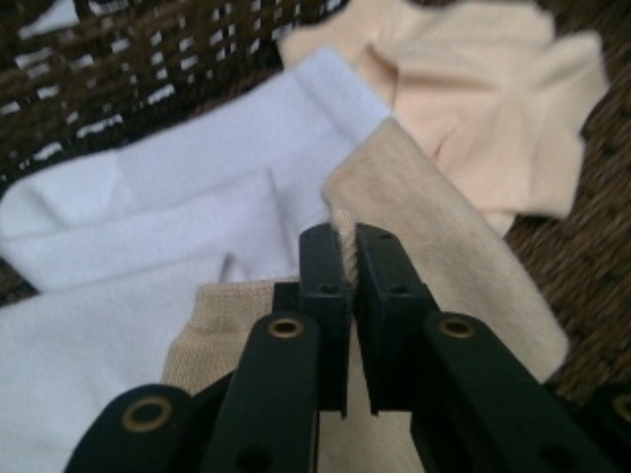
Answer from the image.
Find a peach sock. Give the pixel, then the depth in cm.

column 482, row 109, 17.1 centimeters

I'm wondering how far the white sock located at column 168, row 209 is from the point at column 111, row 71. I need it in cm. Number only.

5.8

Find the depth of the point at column 456, row 180. I need it in cm. Number only.

16.6

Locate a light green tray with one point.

can't see any light green tray

